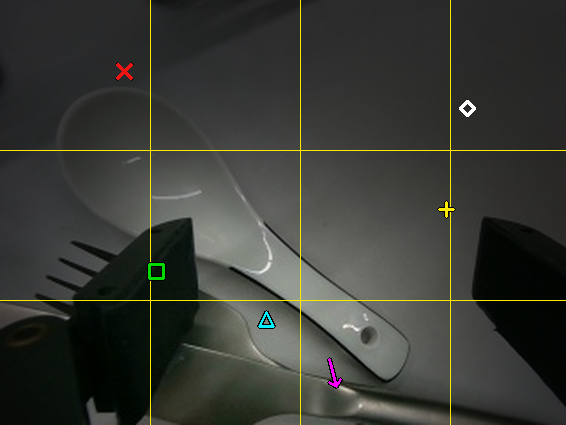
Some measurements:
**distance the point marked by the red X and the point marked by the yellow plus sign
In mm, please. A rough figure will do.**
135 mm.

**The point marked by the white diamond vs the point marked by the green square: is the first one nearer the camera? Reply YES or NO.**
NO.

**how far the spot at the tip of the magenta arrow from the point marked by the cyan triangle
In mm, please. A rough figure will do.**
32 mm.

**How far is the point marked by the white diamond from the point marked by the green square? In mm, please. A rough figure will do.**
149 mm.

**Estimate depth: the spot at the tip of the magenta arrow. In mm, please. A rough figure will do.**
118 mm.

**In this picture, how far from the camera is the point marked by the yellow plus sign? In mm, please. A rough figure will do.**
151 mm.

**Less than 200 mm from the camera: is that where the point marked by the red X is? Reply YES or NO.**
YES.

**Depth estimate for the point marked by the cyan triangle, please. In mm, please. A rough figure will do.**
132 mm.

